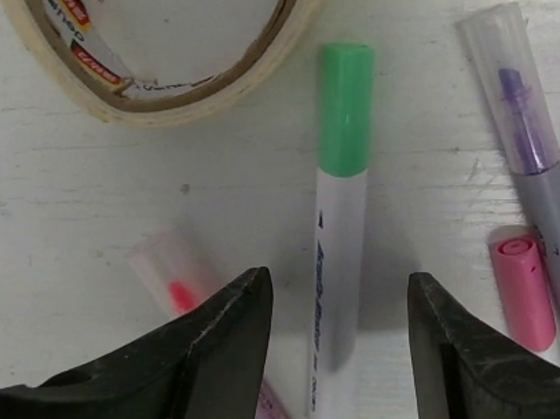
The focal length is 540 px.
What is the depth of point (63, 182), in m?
0.15
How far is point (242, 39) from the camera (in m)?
0.13
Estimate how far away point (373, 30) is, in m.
0.13
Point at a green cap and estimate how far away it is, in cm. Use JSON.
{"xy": [347, 62], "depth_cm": 12.3}
